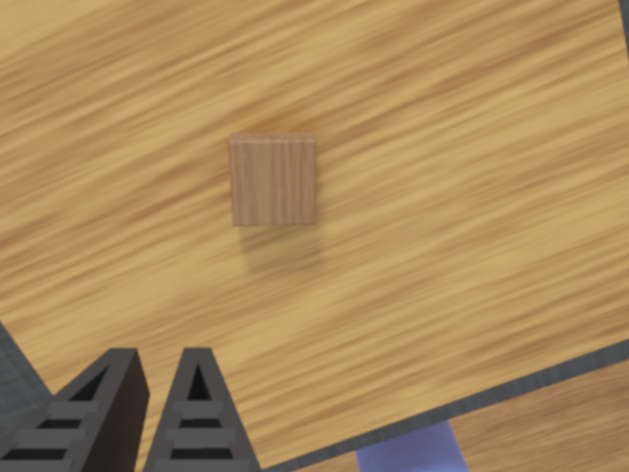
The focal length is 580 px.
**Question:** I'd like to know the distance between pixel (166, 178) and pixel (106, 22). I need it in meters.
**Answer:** 0.077 meters

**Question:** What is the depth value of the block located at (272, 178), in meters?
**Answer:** 0.282 meters

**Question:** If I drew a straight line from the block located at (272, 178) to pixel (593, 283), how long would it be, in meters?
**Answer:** 0.197 meters

